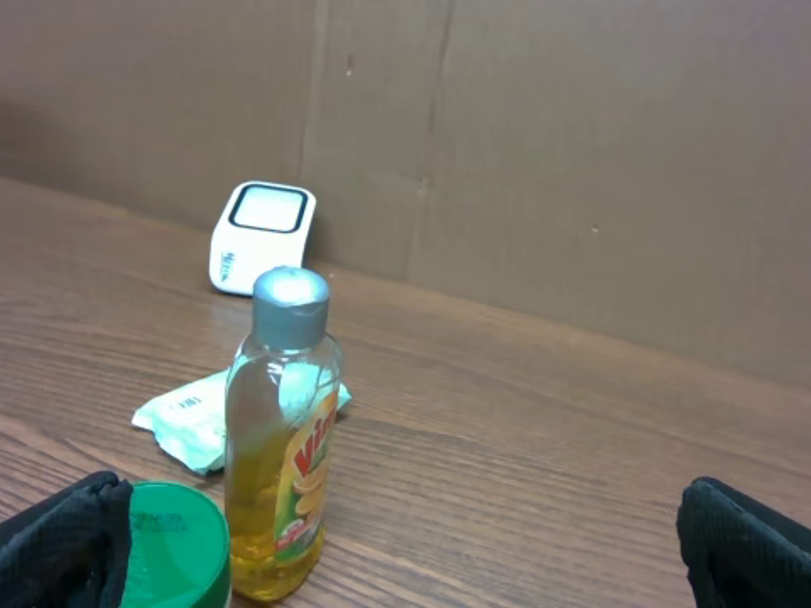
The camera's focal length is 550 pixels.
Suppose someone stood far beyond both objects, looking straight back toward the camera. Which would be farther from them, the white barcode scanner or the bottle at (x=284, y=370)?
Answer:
the bottle
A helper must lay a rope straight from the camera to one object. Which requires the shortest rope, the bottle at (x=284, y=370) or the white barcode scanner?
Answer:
the bottle
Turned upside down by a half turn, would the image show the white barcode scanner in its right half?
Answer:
yes
